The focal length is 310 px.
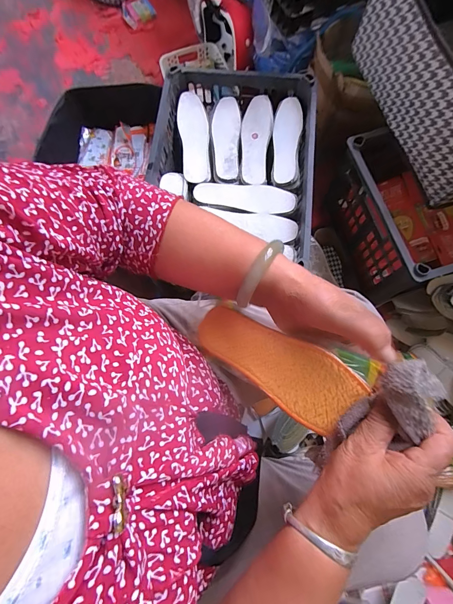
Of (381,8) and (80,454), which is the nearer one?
(80,454)

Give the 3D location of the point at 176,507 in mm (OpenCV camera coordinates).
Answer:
(-35, 143, 218)

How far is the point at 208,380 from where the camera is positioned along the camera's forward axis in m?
0.327

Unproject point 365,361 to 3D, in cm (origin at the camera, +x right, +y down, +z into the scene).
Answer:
(12.6, 5.4, 28.5)

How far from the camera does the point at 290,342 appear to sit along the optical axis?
30.8cm

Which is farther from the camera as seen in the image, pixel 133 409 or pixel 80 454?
pixel 133 409

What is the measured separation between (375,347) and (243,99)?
0.749 meters

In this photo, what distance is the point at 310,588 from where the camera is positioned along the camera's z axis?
22.7 cm

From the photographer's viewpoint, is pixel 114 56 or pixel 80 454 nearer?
pixel 80 454

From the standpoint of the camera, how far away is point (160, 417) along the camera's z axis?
0.235m

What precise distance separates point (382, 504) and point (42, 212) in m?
0.321

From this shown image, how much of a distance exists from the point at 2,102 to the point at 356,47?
3.940 ft

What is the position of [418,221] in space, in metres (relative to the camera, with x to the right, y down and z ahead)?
(0.497, -0.209, 0.813)

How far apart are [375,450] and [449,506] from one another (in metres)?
0.701

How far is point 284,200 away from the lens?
2.275 feet

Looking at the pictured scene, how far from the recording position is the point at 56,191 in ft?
0.821

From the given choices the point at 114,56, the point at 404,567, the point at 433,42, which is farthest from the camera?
the point at 114,56

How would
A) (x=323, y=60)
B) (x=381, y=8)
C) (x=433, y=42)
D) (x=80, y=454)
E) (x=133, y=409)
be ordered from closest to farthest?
(x=80, y=454)
(x=133, y=409)
(x=433, y=42)
(x=381, y=8)
(x=323, y=60)

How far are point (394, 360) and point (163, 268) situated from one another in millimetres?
228

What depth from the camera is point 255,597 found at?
0.797 feet

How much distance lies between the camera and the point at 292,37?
0.752 metres

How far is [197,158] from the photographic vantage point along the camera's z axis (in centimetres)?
74.0
